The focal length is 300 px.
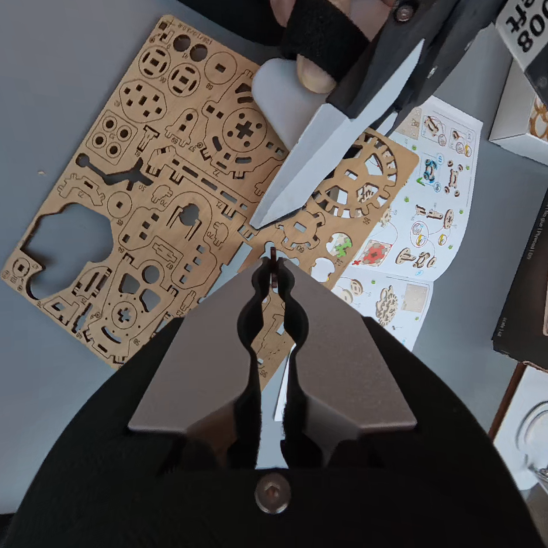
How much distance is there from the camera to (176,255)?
0.526 feet

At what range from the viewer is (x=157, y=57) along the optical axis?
174mm

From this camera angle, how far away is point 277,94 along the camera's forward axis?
14.5cm

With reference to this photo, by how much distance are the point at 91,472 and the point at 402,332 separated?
294 millimetres

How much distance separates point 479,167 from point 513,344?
199mm

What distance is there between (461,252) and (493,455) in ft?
0.964

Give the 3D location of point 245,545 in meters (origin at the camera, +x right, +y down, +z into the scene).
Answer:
(-0.004, 0.041, 0.043)

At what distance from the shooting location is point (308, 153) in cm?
13.2

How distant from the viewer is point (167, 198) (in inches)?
6.50

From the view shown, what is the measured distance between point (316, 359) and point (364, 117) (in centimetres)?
10.7

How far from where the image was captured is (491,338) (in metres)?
0.349

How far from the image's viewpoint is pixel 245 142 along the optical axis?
163 millimetres

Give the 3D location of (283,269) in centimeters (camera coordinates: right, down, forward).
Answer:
(0.4, -0.1, 12.3)

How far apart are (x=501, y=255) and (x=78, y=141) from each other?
1.303 ft

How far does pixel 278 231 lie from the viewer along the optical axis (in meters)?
0.154

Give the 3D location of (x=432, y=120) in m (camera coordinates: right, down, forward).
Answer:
(0.133, -0.129, 0.254)

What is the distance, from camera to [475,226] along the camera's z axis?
30.3 cm

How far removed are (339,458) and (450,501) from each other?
19 millimetres
